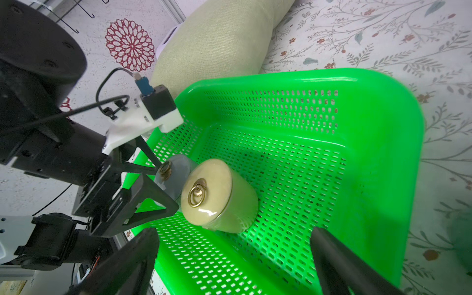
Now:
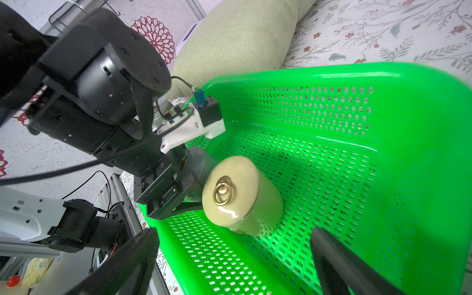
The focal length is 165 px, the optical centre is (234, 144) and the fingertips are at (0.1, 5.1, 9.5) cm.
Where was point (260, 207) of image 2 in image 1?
[239, 206]
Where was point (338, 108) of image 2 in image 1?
[310, 109]
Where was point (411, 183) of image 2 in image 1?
[372, 174]
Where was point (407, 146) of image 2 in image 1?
[368, 142]
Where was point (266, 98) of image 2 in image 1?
[246, 101]
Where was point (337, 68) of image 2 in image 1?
[307, 73]
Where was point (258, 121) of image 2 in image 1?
[240, 123]
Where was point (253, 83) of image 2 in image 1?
[233, 87]
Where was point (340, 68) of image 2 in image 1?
[309, 74]
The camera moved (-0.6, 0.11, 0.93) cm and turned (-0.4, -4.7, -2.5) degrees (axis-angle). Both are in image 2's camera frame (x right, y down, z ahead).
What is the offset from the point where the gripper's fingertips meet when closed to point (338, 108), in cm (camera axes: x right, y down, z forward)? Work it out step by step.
In image 1: (310, 109)
Lens distortion: small
Without the rotation = (310, 109) rotated by (0.4, 4.7, 2.5) degrees = (329, 110)
Disparity in x = 329 - 338 = -9 px, too small to triangulate
Estimated depth ~ 20.4 cm
Right of the camera ~ 13.0 cm
Down from the camera ~ -4.2 cm
From the fingertips = (right, down, depth) - fingertips = (13.0, -4.2, 20.4) - (0.1, 5.1, 9.5) = (12.9, -9.3, 10.9) cm
Between the fingers? no
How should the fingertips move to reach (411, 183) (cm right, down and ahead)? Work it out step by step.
In image 1: (372, 174)
Lens distortion: small
Without the rotation = (372, 174) rotated by (0.4, 4.7, 2.5) degrees = (395, 182)
Disparity in x = 395 - 411 = -16 px
Pixels from centre = 395 - 234 = 161 px
Depth = (focal length * move right - pixels from centre * move ahead) / disparity = (165 * (-0.6) - 161 * 0.93) / (-16) = (-99 - 149.73) / (-16) = -248.73 / (-16) = 15.5 cm
Right of the camera ~ 16.7 cm
Down from the camera ~ 3.5 cm
From the fingertips = (right, down, depth) - fingertips = (16.7, 3.5, 15.5) - (0.1, 5.1, 9.5) = (16.6, -1.6, 6.0) cm
Between the fingers? no
